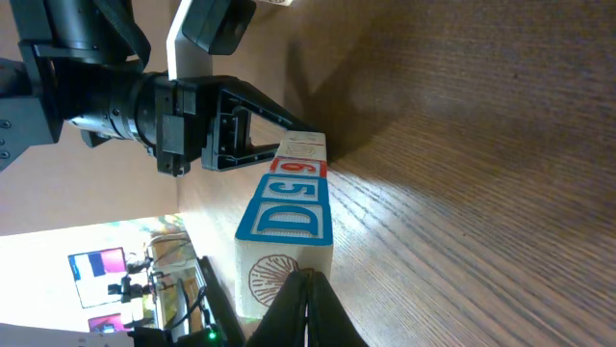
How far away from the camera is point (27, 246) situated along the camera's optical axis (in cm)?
216.5

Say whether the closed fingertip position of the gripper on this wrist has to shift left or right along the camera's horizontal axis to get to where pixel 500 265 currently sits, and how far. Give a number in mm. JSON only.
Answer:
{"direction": "right", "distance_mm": 83}

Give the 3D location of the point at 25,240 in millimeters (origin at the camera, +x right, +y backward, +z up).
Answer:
(-1958, -2165, -475)

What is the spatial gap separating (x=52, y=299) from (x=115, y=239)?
564mm

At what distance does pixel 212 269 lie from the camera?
616mm

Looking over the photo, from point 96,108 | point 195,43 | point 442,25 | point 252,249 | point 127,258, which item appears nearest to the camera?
point 252,249

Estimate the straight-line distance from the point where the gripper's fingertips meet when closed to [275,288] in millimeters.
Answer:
9

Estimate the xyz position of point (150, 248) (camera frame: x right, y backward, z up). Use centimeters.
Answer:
(-119.4, -239.9, -58.4)

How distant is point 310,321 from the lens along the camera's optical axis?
0.232 feet

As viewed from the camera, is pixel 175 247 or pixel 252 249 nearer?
pixel 252 249

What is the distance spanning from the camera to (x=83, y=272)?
225.7 cm

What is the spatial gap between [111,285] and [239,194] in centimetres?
203.6

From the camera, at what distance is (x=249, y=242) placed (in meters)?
0.092

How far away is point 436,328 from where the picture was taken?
16.2 centimetres

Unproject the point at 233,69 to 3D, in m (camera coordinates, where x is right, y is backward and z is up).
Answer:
(-0.092, -0.399, 0.131)

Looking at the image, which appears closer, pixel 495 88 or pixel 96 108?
pixel 495 88

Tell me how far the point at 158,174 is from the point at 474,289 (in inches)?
35.39

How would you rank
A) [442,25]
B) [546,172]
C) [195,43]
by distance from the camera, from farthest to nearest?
[195,43] > [442,25] > [546,172]

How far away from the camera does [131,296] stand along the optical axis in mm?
1989

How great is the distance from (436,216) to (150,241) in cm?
272.7

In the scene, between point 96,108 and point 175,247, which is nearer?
point 96,108

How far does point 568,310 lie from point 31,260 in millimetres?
2948

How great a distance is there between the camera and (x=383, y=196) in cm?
18.8

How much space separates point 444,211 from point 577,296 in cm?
5.7

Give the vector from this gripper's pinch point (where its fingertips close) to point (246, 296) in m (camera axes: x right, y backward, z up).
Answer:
(-0.018, -0.003, -0.004)

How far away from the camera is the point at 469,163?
0.139m

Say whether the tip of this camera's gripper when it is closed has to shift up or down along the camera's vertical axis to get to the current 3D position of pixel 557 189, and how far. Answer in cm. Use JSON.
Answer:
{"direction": "up", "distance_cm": 2.9}
